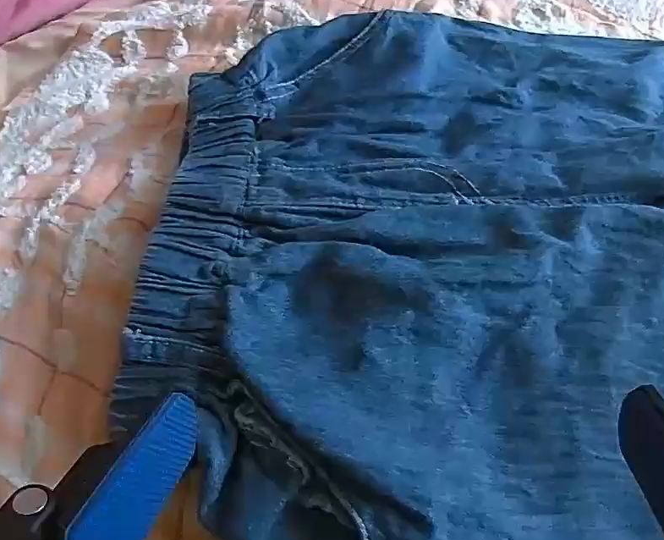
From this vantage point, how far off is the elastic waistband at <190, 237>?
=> approximately 19.6 centimetres
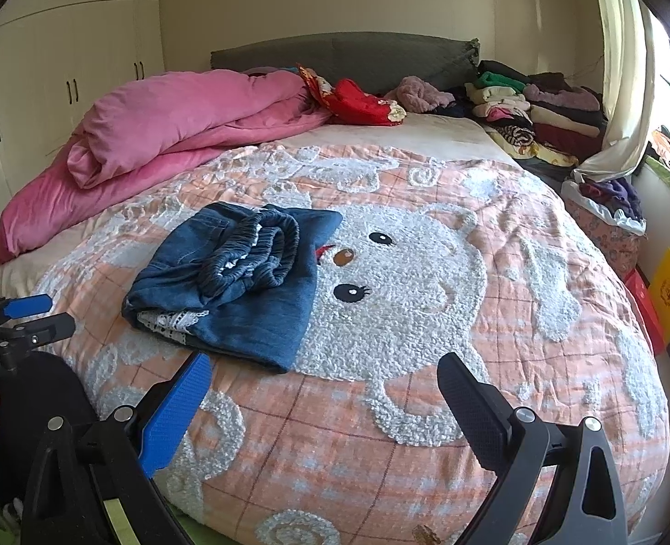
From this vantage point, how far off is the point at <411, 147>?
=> approximately 74.7 centimetres
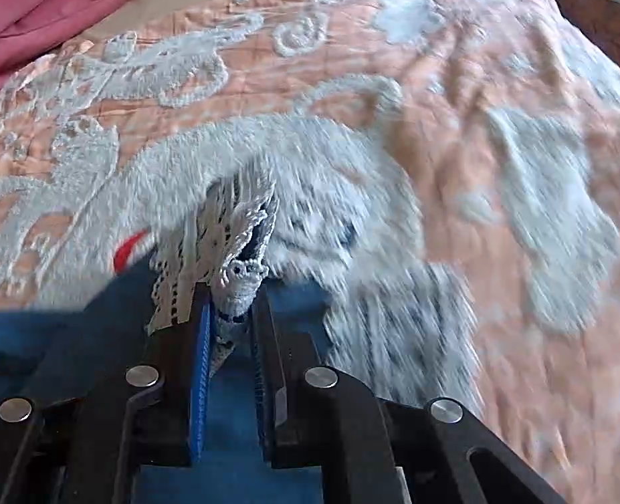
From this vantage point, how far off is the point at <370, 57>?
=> approximately 37.0 centimetres
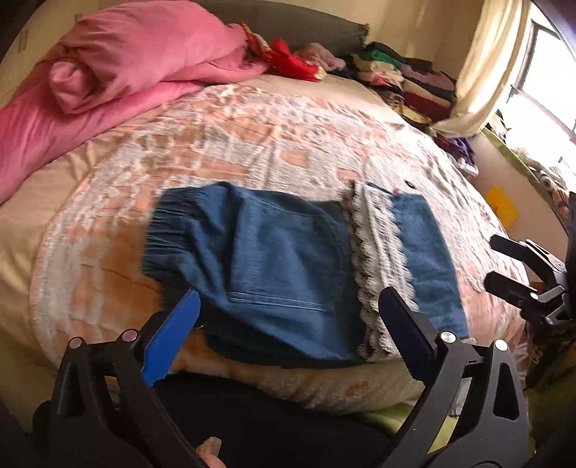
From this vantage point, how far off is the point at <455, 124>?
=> approximately 124.0 centimetres
